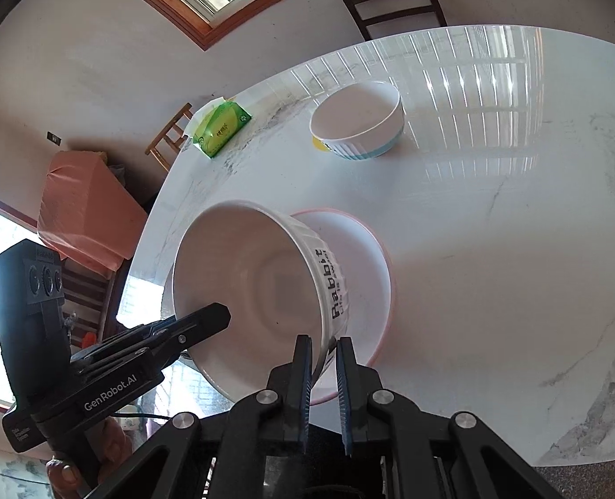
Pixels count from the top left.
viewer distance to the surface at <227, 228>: 6.4 inches
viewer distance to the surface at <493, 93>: 10.3 inches
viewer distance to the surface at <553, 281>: 6.2 inches
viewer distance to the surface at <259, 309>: 7.2 inches
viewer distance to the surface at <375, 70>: 16.1 inches
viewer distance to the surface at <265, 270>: 7.2 inches
